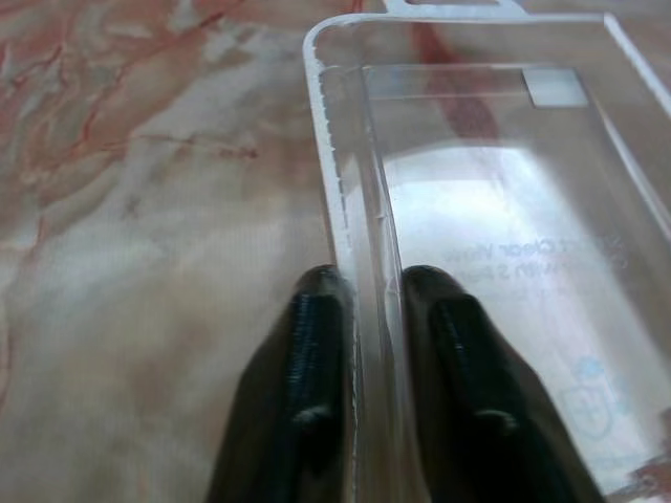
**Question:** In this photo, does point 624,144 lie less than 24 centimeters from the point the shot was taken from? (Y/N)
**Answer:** Y

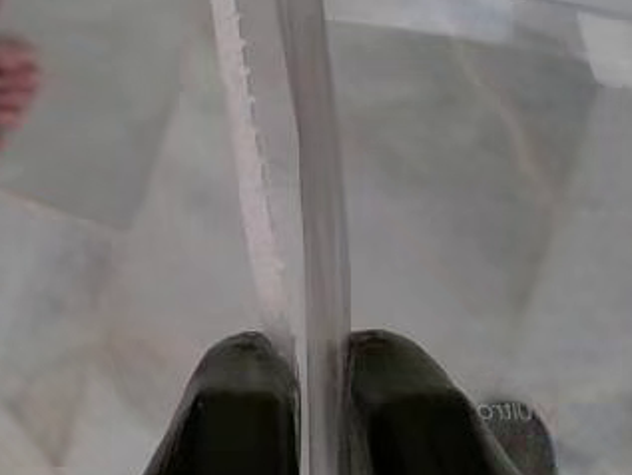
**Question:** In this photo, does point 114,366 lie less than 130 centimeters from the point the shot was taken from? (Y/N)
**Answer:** Y

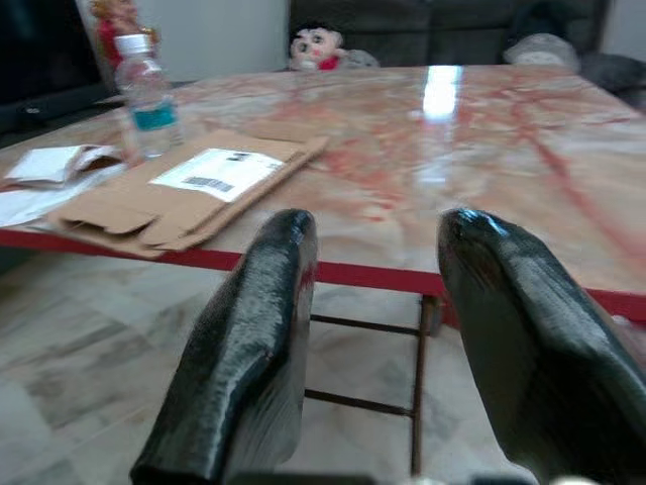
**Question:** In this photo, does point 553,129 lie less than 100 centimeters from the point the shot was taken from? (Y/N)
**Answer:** Y

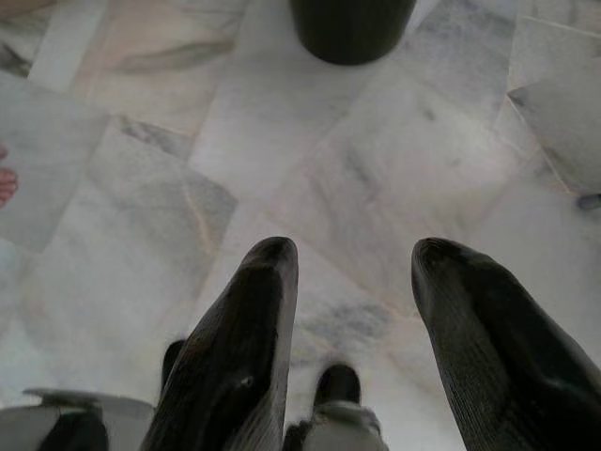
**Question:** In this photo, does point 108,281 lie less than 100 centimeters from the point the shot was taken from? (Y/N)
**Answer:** Y

